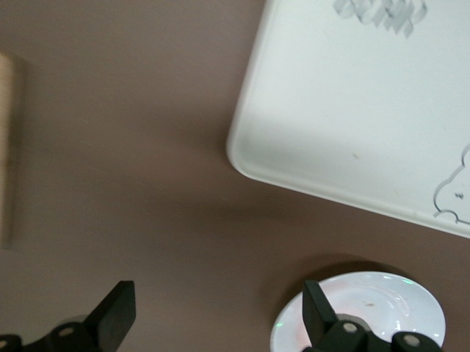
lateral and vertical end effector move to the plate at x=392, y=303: right: 0.22 m / down: 0.12 m
